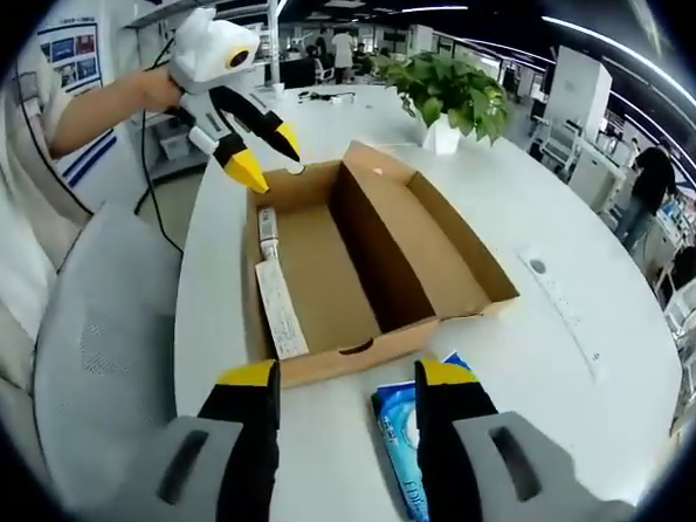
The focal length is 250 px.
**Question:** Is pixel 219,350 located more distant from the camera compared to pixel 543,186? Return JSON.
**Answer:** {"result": false}

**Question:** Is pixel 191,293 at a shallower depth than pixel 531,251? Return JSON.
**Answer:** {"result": true}

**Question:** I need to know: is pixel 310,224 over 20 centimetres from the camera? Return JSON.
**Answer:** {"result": true}

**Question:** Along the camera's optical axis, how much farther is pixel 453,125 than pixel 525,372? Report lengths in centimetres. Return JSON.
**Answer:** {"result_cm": 26.0}

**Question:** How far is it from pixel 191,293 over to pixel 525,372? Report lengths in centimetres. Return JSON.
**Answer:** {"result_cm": 47.4}

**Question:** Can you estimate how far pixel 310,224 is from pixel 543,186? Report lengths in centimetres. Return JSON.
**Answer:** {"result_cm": 74.0}

